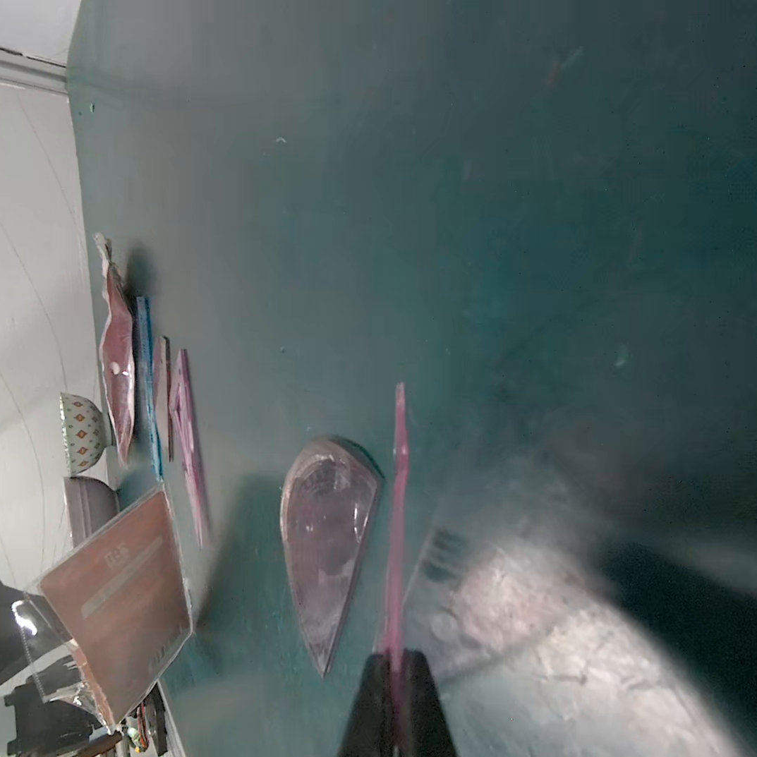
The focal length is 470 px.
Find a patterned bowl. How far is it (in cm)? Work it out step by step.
Location: (82, 418)
Edges: (80, 396), (87, 468)
Size in pixels = √((87 - 80)² + (468 - 396)²) = 72 px
Real size ≈ 10.1 cm
Depth = focal length · real size / size in pixels = 470 · 10.1 / 72 = 65.9 cm
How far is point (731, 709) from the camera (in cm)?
8.4
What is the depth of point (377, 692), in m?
0.083
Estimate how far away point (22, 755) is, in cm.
52.0
